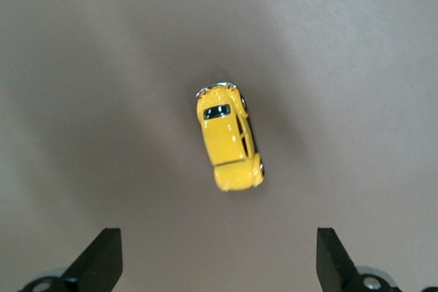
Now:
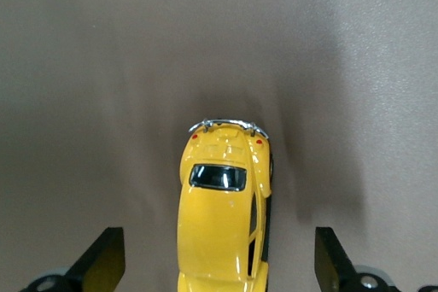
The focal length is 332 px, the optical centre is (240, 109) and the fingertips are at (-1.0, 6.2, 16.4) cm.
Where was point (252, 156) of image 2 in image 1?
[231, 97]
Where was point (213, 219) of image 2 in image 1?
[220, 132]
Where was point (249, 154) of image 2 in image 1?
[229, 96]
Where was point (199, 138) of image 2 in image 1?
[202, 98]
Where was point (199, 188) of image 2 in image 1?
[209, 119]
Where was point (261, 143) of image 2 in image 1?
[234, 90]
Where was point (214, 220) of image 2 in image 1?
[221, 132]
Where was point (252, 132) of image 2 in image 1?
[228, 86]
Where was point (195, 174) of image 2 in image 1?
[205, 115]
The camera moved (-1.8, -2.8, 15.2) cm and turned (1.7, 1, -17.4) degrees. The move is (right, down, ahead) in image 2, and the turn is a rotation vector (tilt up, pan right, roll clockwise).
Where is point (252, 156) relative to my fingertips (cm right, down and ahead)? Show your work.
Match in image 1: (231, 97)
Lens distortion: small
With the camera's turn undone = (231, 97) rotated by (-1.7, -1, 17.4) degrees = (228, 104)
Shift in y = 104 - 156 = -52 px
Pixels from centre = 104 - 109 = -5 px
Depth = (focal length × move down - pixels from centre × move ahead) / shift = (332 × (-2.8) - (-5) × 15.2) / (-52) = (-929.6 - (-76)) / (-52) = -853.6 / (-52) = 16.4 cm
Right of the camera = (x - centre x) × depth / focal length = (252 - 240) × 16.4 / 332 = 0.6 cm
Down from the camera = (y - centre y) × depth / focal length = (156 - 109) × 16.4 / 332 = 2.3 cm
From the fingertips = (right, down, depth) - fingertips = (0.6, 2.3, 16.4) - (-1.0, 6.2, 16.4) = (1.6, -3.9, 0.0) cm
If I closed now, would that point be between the fingertips? no
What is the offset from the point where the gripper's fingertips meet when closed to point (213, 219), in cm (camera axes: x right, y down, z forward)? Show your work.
Match in image 1: (220, 132)
Lens distortion: small
With the camera's turn undone = (220, 132) rotated by (-1.7, -1, 17.4) degrees = (207, 134)
Shift in y = 134 - 219 = -85 px
Pixels from centre = 134 - 109 = 25 px
Depth = (focal length × move down - pixels from centre × move ahead) / shift = (332 × (-2.8) - 25 × 15.2) / (-85) = (-929.6 - 380) / (-85) = -1309.6 / (-85) = 15.4 cm
Right of the camera = (x - centre x) × depth / focal length = (213 - 240) × 15.4 / 332 = -1.3 cm
Down from the camera = (y - centre y) × depth / focal length = (219 - 109) × 15.4 / 332 = 5.1 cm
From the fingertips = (right, down, depth) - fingertips = (-1.3, 5.1, 15.4) - (-1.0, 6.2, 16.4) = (-0.3, -1.1, -1.0) cm
If I closed now, would that point be between the fingertips? maybe
